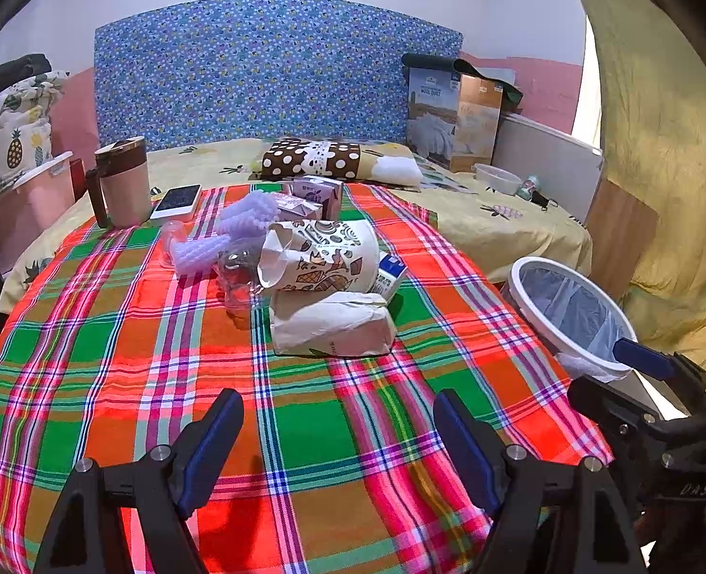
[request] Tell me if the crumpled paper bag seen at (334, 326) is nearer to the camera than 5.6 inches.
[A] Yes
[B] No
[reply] B
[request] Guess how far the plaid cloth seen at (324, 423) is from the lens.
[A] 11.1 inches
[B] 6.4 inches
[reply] B
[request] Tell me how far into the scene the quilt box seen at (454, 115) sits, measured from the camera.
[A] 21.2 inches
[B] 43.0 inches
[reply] B
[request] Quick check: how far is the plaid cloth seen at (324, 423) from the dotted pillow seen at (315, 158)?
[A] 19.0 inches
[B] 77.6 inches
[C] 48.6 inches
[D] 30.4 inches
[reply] D
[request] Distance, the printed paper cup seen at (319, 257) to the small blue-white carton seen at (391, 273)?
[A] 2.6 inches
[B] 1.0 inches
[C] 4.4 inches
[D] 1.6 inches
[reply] A
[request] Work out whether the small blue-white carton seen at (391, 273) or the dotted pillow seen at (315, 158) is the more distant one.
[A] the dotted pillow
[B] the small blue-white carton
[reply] A
